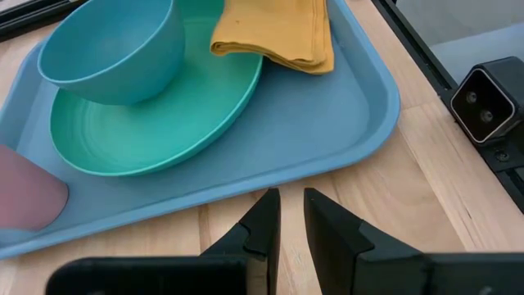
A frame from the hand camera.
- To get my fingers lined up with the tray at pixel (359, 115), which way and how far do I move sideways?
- Estimate: 7.6cm to the right.
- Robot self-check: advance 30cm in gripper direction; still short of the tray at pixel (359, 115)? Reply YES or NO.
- NO.
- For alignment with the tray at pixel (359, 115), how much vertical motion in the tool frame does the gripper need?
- Go 0.4cm up.
